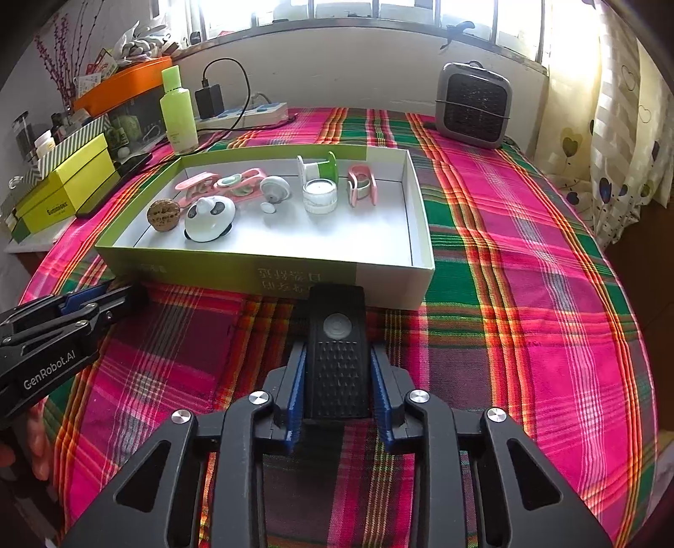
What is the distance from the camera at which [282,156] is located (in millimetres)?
224

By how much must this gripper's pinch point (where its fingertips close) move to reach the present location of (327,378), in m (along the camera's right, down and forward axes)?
(-0.004, 0.003, -0.027)

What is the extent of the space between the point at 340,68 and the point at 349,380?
621mm

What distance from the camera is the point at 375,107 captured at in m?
0.501

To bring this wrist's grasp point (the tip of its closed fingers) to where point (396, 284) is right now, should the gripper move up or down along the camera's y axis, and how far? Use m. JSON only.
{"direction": "up", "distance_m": 0.036}

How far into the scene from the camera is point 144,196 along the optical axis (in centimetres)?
18.7

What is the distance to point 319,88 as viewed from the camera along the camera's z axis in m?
0.478

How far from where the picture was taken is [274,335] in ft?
0.449

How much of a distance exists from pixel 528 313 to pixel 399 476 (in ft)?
0.426

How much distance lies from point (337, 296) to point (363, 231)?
0.076 m

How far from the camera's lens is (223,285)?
148 mm

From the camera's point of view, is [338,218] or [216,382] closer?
[216,382]

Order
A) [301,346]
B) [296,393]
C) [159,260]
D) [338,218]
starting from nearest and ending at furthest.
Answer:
1. [296,393]
2. [301,346]
3. [159,260]
4. [338,218]

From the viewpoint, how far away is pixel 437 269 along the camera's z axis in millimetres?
163

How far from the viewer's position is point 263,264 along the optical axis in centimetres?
12.7

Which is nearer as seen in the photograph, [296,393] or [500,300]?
[296,393]

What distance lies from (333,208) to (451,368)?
145 mm

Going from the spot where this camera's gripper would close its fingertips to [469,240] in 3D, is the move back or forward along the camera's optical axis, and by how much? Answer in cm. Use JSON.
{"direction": "forward", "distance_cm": 5.0}

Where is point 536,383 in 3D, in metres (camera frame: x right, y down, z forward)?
(0.117, 0.058, 0.108)

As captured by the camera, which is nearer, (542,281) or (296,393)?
(296,393)

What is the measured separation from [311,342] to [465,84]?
401mm

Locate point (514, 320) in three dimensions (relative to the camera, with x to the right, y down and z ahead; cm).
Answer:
(11.5, 2.4, 13.6)

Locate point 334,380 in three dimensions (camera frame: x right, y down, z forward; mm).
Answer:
(0, 40, 102)

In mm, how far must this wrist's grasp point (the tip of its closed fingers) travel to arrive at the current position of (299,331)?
24

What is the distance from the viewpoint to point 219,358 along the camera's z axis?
12.8 cm

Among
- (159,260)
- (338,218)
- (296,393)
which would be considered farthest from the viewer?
(338,218)

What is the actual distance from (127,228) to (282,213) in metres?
0.145
